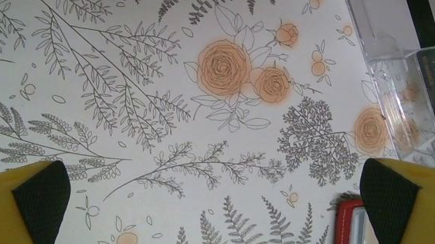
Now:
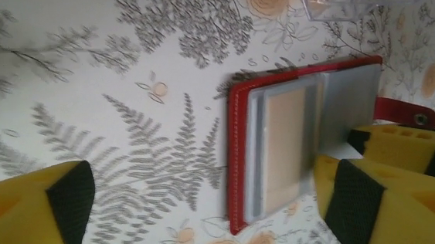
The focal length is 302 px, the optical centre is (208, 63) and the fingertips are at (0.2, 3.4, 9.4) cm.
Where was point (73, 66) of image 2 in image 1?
[249, 175]
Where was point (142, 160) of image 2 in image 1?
out of view
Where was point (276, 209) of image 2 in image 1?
out of view
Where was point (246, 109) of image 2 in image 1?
[350, 222]
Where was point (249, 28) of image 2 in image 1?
[355, 161]
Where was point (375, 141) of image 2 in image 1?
out of view
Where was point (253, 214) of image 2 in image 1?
out of view
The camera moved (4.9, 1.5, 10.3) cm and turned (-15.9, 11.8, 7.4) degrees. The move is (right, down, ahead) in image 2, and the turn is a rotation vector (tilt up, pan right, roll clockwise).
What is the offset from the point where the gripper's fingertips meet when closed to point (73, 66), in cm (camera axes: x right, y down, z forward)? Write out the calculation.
In image 1: (249, 175)
Lens distortion: small
Without the rotation = (249, 175) rotated by (15.9, -11.8, -7.4) degrees = (194, 84)
Parallax in x = 194 - 73 = 121 px
Pixels from centre = 194 - 208 = -14 px
Depth = (focal length * move right - pixels from centre * move ahead) / parallax = (302 * 4.9 - (-14) * 10.3) / 121 = (1479.8 - (-144.2)) / 121 = 1624 / 121 = 13.4 cm
Right of the camera = (x - centre x) * depth / focal length = (73 - 208) * 13.4 / 302 = -6.0 cm
Down from the camera = (y - centre y) * depth / focal length = (66 - 63) * 13.4 / 302 = 0.1 cm
Offset = (right, down, depth) - fingertips = (-6.0, 0.1, 13.4) - (0.2, 3.4, 9.4) = (-6.2, -3.3, 4.0) cm
Between the fingers? no
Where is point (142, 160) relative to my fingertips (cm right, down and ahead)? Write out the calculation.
In image 1: out of view, so can't triangulate
Depth by eye ~ 16.1 cm
Right of the camera = (x - centre x) * depth / focal length = (142 - 208) * 16.1 / 302 = -3.5 cm
Down from the camera = (y - centre y) * depth / focal length = (160 - 63) * 16.1 / 302 = 5.2 cm
Offset = (right, down, depth) - fingertips = (-3.5, 5.2, 16.1) - (0.2, 3.4, 9.4) = (-3.7, 1.8, 6.7) cm
Between the fingers? no
